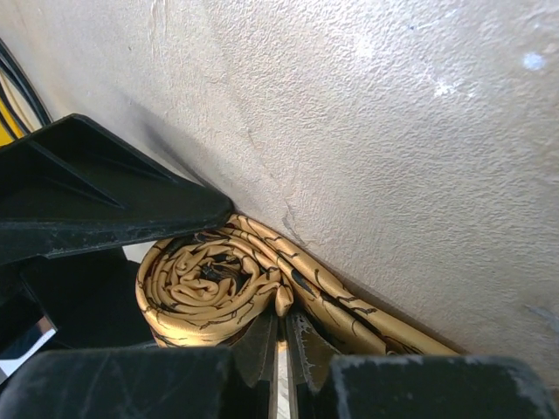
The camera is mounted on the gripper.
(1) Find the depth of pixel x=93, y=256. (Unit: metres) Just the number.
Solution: 0.195
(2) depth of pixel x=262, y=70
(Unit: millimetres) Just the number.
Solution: 99
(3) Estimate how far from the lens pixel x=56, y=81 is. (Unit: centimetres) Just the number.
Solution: 24.4
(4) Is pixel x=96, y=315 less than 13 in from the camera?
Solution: Yes.
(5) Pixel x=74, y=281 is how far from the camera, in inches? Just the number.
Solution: 7.4
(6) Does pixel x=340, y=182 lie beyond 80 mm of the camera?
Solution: Yes.
